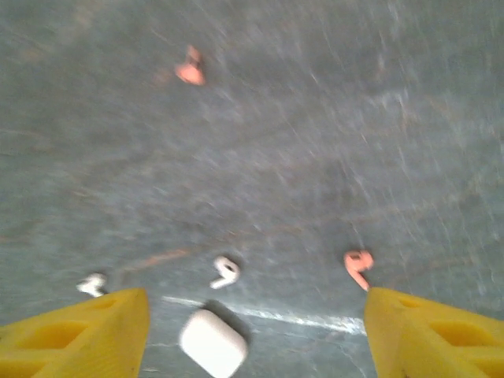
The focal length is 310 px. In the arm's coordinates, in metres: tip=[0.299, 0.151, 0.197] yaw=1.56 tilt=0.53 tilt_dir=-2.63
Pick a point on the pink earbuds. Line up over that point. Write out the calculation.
Pink earbuds: pixel (190, 72)
Where the gripper would land: (314, 228)
Gap right in the image ≈ -0.107 m
Gap up in the image ≈ 0.137 m
Image right, in the arm's axes = (cos(yaw), sin(yaw)) = (cos(1.56), sin(1.56)) = (0.011, 1.000)
Image up, in the arm's axes = (-sin(yaw), cos(yaw)) = (-1.000, 0.011)
Move = gap right * image right + gap up * image up = -0.107 * (0.011, 1.000) + 0.137 * (-1.000, 0.011) = (-0.138, -0.105) m
New position = tip + move = (0.299, 0.151) + (-0.138, -0.105) = (0.161, 0.046) m
Length of the move = sqrt((-0.138)^2 + (-0.105)^2) = 0.173 m
Lined up to begin with (within 0.02 m)? 0.173 >= 0.02, so no
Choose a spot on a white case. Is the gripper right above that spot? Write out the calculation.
White case: pixel (213, 342)
Where the gripper would land: (314, 228)
Gap right in the image ≈ -0.085 m
Gap up in the image ≈ -0.102 m
Image right, in the arm's axes = (cos(yaw), sin(yaw)) = (cos(1.56), sin(1.56)) = (0.011, 1.000)
Image up, in the arm's axes = (-sin(yaw), cos(yaw)) = (-1.000, 0.011)
Move = gap right * image right + gap up * image up = -0.085 * (0.011, 1.000) + (-0.102) * (-1.000, 0.011) = (0.101, -0.086) m
New position = tip + move = (0.299, 0.151) + (0.101, -0.086) = (0.400, 0.065) m
Length of the move = sqrt(0.101^2 + (-0.086)^2) = 0.133 m
Lined up (within 0.02 m)? 0.133 >= 0.02, so no
